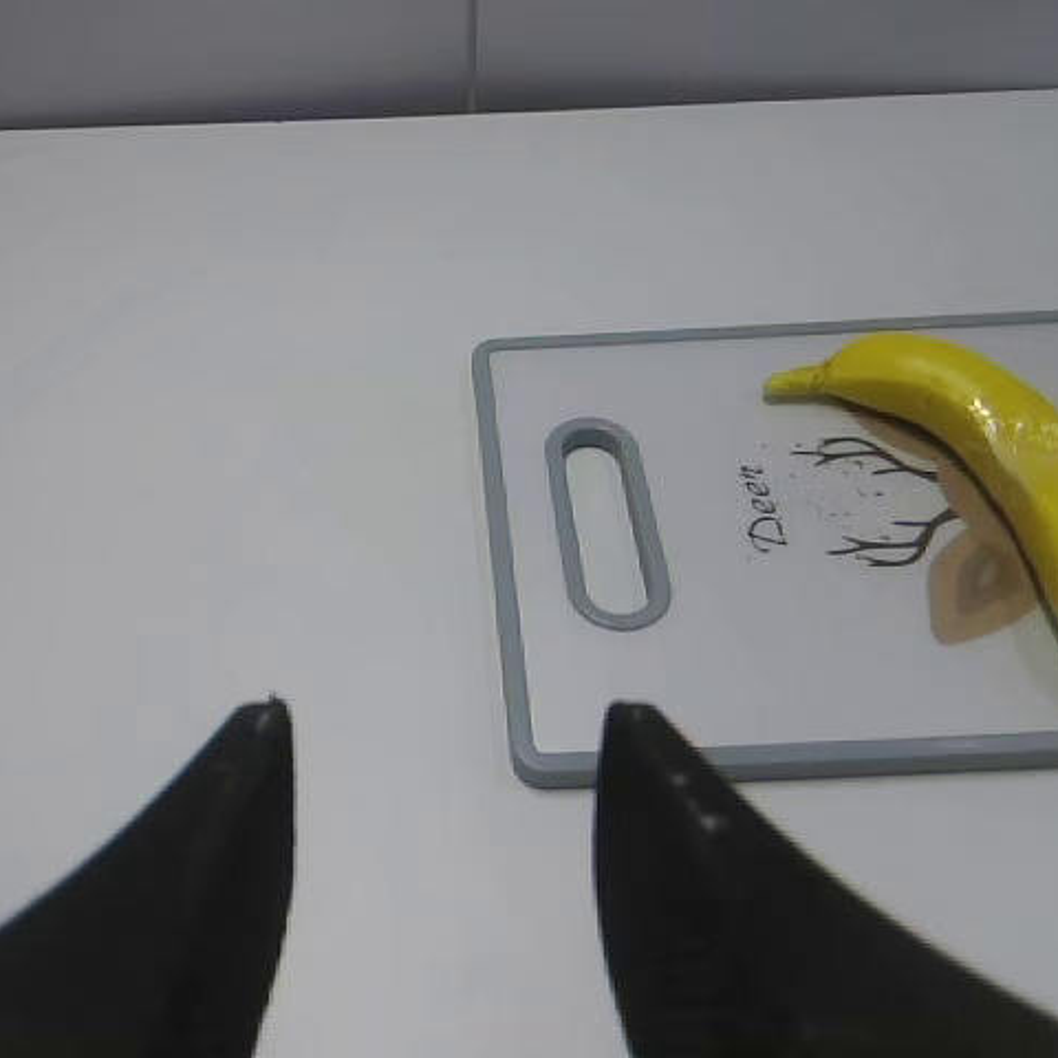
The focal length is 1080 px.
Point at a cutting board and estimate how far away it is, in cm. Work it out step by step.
Location: (807, 585)
Edge pixels: (491, 563), (1011, 541)
Apparent size = √((1011 − 491)² + (563 − 541)²) = 520 px
True size ≈ 20.2 cm
Distance = focal length × true size ÷ apparent size = 1080 × 20.2 ÷ 520 = 42.0 cm
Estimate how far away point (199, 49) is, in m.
0.651
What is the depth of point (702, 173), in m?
0.613
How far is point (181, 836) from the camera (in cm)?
8.8
